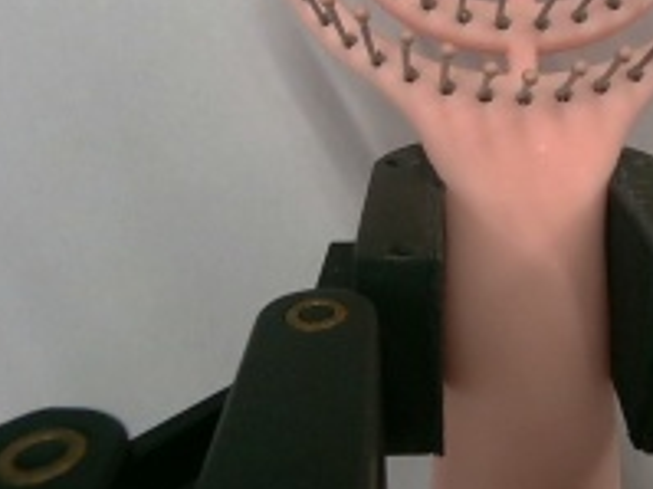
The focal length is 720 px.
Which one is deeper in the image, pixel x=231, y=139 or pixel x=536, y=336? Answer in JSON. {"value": "pixel x=231, y=139"}
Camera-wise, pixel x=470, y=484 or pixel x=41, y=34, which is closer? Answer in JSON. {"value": "pixel x=470, y=484"}
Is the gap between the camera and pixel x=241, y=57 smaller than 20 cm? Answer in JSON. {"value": true}
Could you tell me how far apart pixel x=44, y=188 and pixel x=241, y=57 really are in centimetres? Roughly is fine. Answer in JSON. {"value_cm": 4}
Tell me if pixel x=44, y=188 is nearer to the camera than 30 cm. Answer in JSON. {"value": true}
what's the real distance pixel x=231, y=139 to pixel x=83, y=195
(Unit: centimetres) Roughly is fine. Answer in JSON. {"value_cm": 3}
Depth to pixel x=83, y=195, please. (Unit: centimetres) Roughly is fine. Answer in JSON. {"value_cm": 14}
